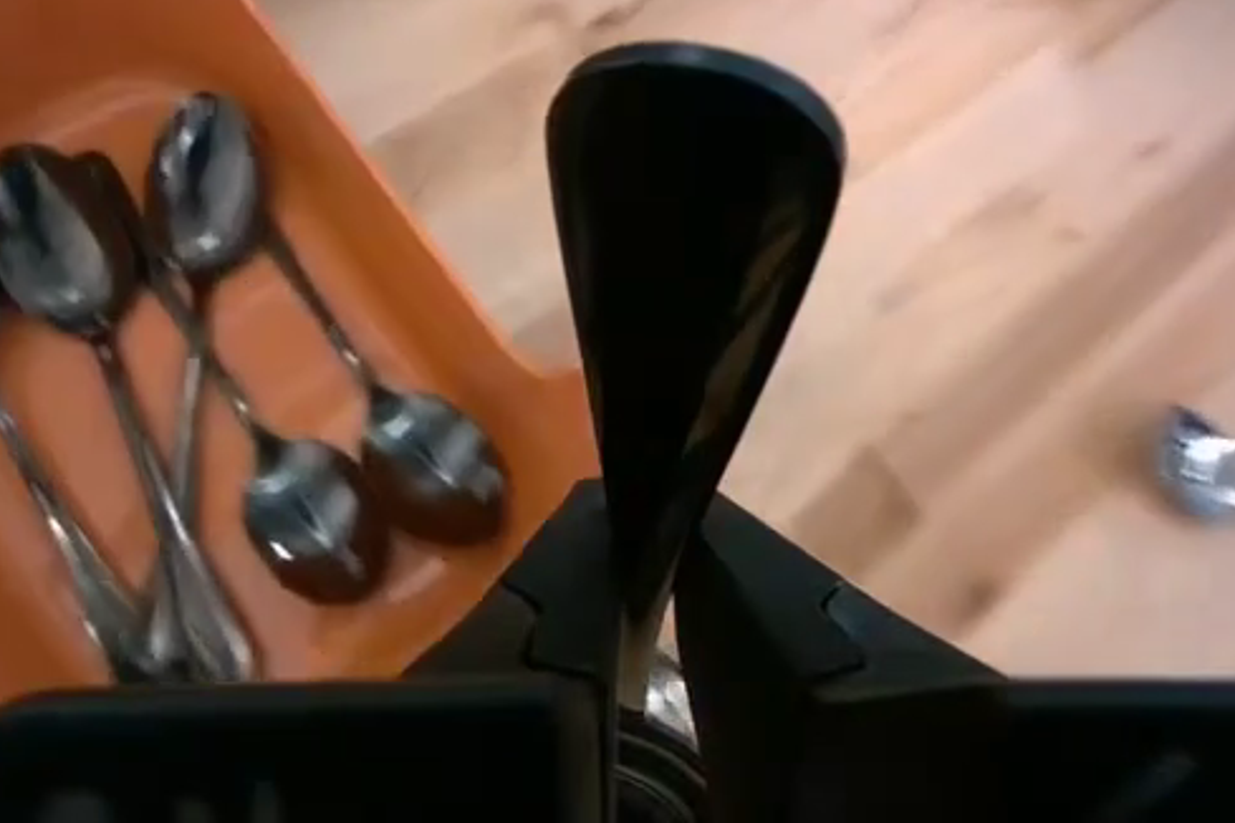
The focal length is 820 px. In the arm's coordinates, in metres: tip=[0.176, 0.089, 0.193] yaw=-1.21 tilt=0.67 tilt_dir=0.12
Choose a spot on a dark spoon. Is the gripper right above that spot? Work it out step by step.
Dark spoon: at (688, 294)
Spot straight below the gripper: (647, 519)
Gap right in the picture ~ -0.009 m (measured in the arm's xy plane; from this camera angle, the point appears right of the landing spot)
Gap up in the picture ~ 0.013 m
Picture right, in the arm's axes = (cos(yaw), sin(yaw)) = (cos(-1.21), sin(-1.21)) = (0.353, -0.936)
Picture up, in the arm's axes = (-sin(yaw), cos(yaw)) = (0.936, 0.353)
Move = gap right * picture right + gap up * picture up = -0.009 * (0.353, -0.936) + 0.013 * (0.936, 0.353) = (0.009, 0.013) m
New position = tip + move = (0.176, 0.089) + (0.009, 0.013) = (0.185, 0.102) m
Length of the move = sqrt(0.009**2 + 0.013**2) = 0.016 m
Lined up (within 0.02 m)? 0.016 < 0.02, so yes
